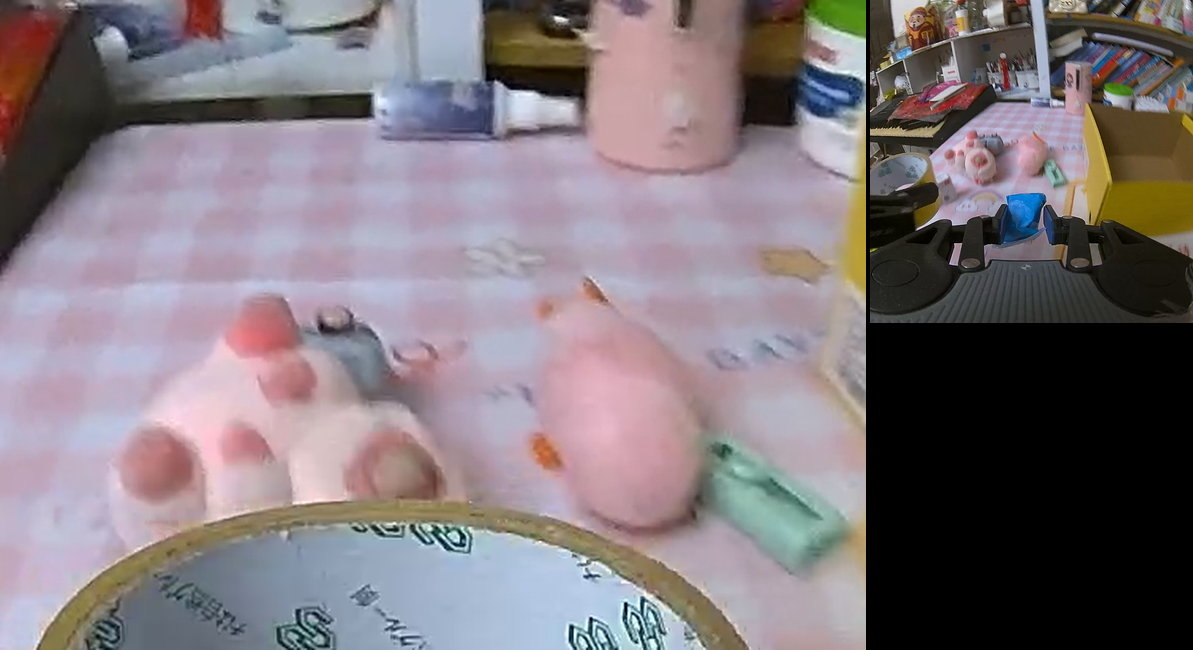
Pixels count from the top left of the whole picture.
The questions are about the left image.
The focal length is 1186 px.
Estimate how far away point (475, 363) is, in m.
0.478
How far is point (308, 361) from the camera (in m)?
0.353
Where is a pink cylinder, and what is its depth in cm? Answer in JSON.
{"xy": [662, 18], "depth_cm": 58.5}
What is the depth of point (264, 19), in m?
0.846
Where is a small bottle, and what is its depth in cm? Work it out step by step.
Position in the image: (475, 108)
Edges: (375, 110), (580, 110)
Span in the image = 580 - 375 = 205 px
True span ≈ 11.9 cm
Distance from the camera = focal length × true span / span in the image = 1186 × 11.9 / 205 = 68.8 cm
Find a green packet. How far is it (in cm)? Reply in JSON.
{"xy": [773, 498], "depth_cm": 38.2}
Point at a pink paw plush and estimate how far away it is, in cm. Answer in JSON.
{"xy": [269, 439], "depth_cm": 33.5}
